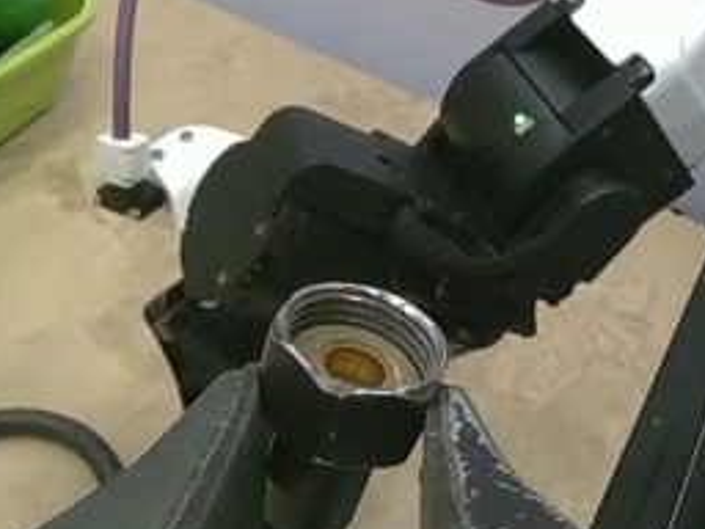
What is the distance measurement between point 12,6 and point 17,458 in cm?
31.2

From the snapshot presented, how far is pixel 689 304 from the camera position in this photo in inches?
29.23

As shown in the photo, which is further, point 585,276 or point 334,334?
point 585,276

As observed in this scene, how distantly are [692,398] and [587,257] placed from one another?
0.334 m

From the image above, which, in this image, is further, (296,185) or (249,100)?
(249,100)

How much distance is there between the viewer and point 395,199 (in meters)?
0.351

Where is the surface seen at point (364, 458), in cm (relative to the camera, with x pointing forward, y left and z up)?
(13.5, -0.2, -2.4)

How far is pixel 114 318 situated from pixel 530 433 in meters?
0.247

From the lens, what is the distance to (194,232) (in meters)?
0.374

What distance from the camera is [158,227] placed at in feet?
2.274

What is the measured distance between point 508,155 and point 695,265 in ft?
1.555

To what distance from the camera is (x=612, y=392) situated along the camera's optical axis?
660mm

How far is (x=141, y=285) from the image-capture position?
64.9 centimetres

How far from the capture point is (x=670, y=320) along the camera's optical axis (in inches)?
28.64

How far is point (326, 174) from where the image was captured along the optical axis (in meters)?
0.339

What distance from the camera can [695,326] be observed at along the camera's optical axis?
0.721 metres

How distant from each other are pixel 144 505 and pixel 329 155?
9.99 inches

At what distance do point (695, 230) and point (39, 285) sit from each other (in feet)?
1.601

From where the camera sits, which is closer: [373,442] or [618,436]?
[373,442]

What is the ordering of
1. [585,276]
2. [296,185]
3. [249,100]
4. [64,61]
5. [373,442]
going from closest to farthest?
1. [373,442]
2. [296,185]
3. [585,276]
4. [64,61]
5. [249,100]

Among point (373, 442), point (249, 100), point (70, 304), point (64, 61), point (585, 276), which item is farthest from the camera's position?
point (249, 100)

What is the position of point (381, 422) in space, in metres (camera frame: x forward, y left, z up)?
(0.133, -0.004, -0.019)

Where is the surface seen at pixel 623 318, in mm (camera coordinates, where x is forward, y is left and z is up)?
(719, -183, -36)
